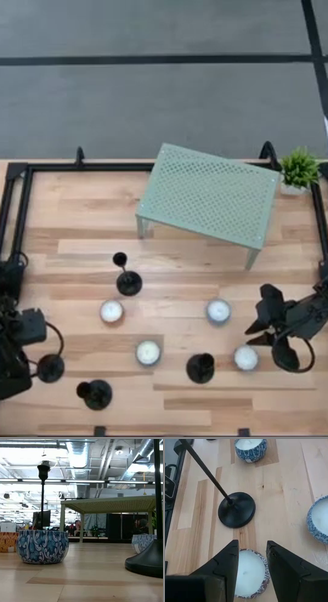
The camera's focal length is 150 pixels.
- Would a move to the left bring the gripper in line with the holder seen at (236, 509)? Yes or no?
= yes
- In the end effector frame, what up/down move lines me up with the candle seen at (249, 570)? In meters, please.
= down by 0.069
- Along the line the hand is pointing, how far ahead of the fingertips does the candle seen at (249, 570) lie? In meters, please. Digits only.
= 0.057
